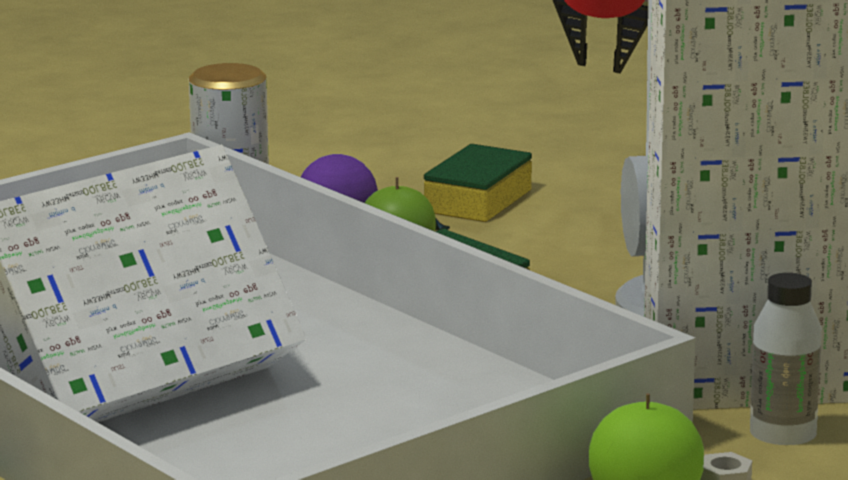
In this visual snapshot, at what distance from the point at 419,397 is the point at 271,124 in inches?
26.10

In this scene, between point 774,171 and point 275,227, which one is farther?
point 275,227

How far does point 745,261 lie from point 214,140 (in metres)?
0.568

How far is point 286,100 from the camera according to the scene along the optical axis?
258.3 centimetres

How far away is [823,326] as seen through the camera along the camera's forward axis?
1.874m

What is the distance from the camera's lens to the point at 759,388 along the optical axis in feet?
5.996

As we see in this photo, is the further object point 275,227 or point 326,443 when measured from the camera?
point 275,227

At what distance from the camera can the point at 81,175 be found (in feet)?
7.139

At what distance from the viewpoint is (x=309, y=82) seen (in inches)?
103.86

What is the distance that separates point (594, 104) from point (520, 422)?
88.0 centimetres

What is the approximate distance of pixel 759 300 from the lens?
1.862 m

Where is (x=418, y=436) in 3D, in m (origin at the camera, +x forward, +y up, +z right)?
(1.669, -0.124, -0.003)

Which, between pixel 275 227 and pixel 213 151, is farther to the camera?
pixel 275 227

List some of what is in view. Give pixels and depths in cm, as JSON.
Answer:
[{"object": "bottle", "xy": [786, 363], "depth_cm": 181.0}]

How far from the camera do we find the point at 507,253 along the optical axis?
208.9 centimetres

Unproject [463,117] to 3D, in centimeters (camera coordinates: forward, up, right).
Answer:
(252.8, 11.7, 3.8)

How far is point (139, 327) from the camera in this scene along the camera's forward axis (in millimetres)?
1840

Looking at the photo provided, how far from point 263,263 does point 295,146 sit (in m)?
0.546
